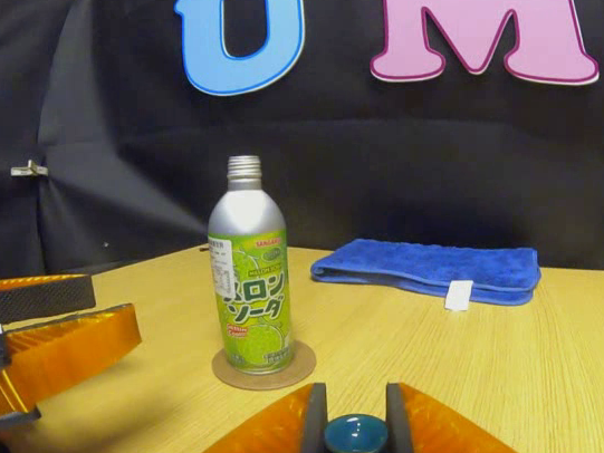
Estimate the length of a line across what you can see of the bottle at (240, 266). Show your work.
True span ≈ 6.5 cm
Opposite edges: (211, 268), (287, 263)
Apparent span = √((287 − 211)² + (268 − 263)²) = 76 px
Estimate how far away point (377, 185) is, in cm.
66.2
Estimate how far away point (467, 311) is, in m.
0.44
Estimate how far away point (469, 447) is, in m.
0.09
